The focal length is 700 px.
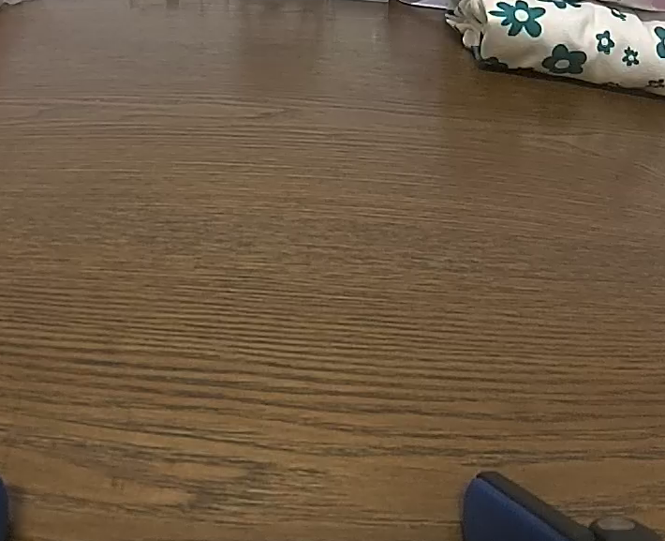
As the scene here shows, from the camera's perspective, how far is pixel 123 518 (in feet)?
0.477

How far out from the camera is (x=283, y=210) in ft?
0.864

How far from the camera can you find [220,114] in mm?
334

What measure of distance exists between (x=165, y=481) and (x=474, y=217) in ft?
0.548

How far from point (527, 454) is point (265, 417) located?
0.070 meters

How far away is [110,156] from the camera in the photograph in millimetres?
291

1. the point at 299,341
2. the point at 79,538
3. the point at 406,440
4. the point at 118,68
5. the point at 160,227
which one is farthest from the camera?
the point at 118,68

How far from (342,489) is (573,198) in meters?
0.191

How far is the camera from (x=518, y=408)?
0.616 feet

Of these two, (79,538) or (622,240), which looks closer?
(79,538)

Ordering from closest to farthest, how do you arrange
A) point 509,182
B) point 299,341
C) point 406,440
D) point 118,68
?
point 406,440
point 299,341
point 509,182
point 118,68

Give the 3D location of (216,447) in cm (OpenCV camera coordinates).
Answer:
(-2.8, 4.4, 16.6)

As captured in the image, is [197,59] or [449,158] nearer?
[449,158]

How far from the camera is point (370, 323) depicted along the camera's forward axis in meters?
0.212

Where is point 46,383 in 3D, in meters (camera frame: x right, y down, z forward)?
(-0.077, 0.031, 0.177)

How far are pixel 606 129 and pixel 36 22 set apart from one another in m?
0.406

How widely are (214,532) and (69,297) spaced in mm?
98

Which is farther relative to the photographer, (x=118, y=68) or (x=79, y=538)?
(x=118, y=68)

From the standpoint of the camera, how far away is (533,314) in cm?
22.3

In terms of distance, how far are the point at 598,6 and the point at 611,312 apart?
0.272 m

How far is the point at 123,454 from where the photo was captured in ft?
0.527

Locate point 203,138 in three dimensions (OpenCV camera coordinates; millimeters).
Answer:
(-58, -61, 311)

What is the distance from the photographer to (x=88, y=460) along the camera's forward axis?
0.158 meters
